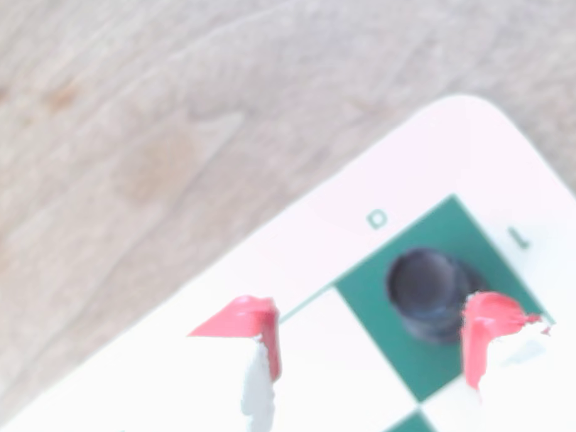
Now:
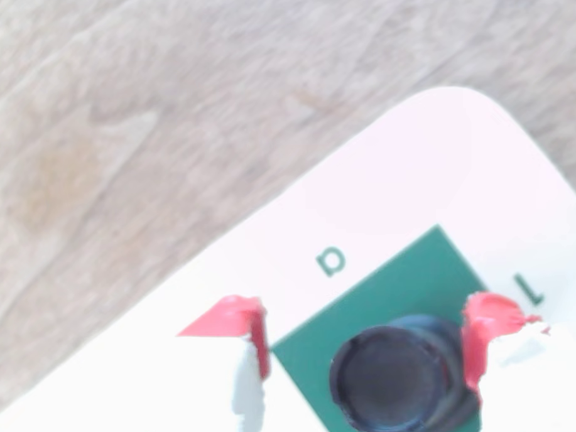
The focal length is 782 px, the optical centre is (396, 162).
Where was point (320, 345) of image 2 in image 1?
[369, 278]
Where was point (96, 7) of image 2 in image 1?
[189, 33]
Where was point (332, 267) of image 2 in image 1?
[377, 223]
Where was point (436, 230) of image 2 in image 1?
[452, 197]
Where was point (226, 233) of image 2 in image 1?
[298, 201]
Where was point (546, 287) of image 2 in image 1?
[532, 235]
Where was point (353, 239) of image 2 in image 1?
[393, 202]
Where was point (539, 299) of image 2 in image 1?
[526, 244]
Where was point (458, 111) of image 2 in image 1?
[468, 113]
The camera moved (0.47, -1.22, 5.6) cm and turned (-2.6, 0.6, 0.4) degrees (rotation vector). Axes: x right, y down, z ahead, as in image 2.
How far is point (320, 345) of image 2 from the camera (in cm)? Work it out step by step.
In image 1: (369, 278)
Lens distortion: too large to triangulate
Depth by eye ≈ 13.5 cm
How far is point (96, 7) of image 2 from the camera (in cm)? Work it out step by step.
In image 1: (189, 33)
Lens distortion: too large to triangulate
Depth by eye ≈ 16.5 cm
